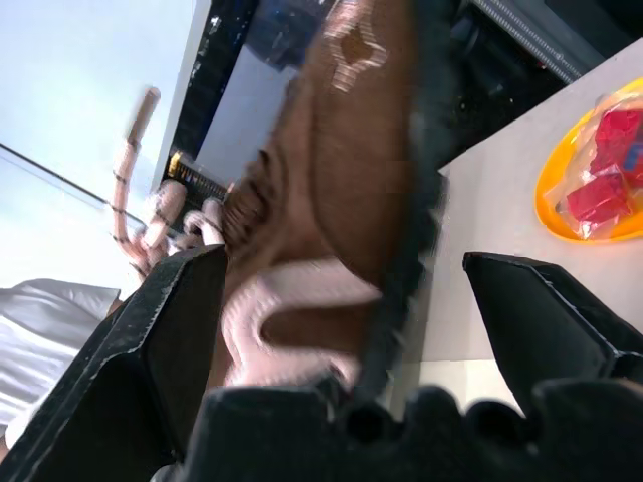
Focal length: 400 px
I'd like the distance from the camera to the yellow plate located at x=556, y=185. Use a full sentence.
The depth of the yellow plate located at x=556, y=185 is 0.45 metres.
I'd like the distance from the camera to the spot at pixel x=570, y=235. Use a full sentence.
The depth of the spot at pixel x=570, y=235 is 0.39 metres.
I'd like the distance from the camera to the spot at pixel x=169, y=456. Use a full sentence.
The depth of the spot at pixel x=169, y=456 is 0.07 metres.
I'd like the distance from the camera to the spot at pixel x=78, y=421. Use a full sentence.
The depth of the spot at pixel x=78, y=421 is 0.05 metres.
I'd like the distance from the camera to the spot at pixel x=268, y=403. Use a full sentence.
The depth of the spot at pixel x=268, y=403 is 0.05 metres.
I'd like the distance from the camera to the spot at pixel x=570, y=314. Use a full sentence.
The depth of the spot at pixel x=570, y=314 is 0.07 metres.
